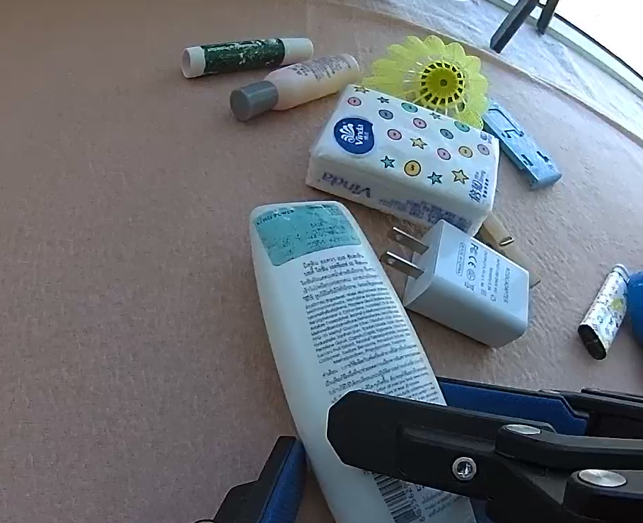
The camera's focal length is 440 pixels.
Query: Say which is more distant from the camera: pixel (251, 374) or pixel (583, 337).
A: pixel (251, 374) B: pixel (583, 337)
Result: B
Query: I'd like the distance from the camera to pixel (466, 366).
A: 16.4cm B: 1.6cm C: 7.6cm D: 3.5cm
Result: A
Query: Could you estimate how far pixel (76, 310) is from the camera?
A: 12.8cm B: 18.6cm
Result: A
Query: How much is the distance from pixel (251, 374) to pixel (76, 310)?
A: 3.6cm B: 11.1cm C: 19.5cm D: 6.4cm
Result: D
